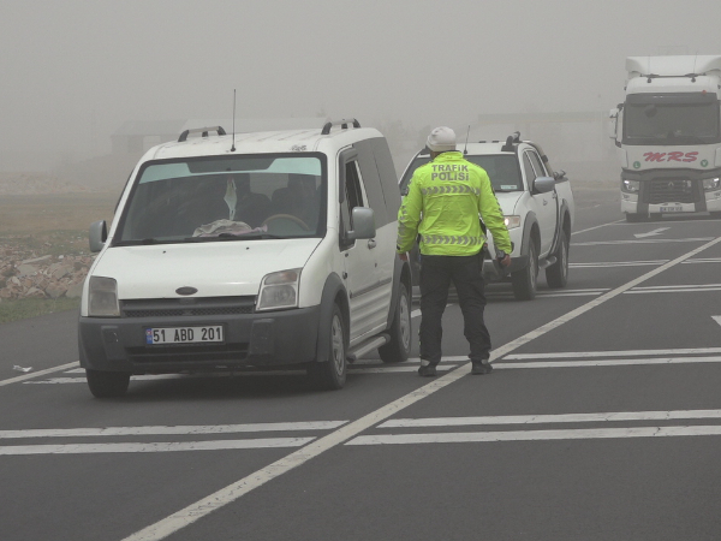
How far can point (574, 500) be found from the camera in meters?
6.06

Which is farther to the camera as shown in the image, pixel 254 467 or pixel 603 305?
pixel 603 305

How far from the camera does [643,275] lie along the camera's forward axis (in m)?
19.2

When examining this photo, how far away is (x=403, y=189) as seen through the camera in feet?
56.3

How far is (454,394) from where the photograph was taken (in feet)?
30.7

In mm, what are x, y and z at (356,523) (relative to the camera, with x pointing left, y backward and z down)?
(18, -5788, 1078)

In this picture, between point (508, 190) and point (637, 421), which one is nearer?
point (637, 421)

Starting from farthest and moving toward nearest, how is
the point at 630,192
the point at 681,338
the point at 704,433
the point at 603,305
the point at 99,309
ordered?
the point at 630,192 → the point at 603,305 → the point at 681,338 → the point at 99,309 → the point at 704,433

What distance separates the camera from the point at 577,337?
489 inches

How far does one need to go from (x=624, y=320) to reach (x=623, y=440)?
6426 millimetres

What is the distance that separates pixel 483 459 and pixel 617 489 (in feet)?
3.19

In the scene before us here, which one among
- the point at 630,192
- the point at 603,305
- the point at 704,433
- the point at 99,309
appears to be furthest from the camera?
the point at 630,192

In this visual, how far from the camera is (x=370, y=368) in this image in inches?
438

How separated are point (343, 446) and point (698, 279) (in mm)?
11672

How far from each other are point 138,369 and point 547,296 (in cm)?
841

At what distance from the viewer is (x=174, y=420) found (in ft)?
28.8

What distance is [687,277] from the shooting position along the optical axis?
18660 mm

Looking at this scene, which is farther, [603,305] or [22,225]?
[22,225]

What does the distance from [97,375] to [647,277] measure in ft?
35.9

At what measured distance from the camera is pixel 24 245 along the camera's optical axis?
38.1 m

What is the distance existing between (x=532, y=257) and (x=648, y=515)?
10.7 metres

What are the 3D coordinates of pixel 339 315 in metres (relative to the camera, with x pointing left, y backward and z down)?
(0.15, -9.86, 0.33)

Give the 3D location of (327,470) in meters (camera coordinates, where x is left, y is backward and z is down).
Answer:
(0.17, -6.90, 1.02)
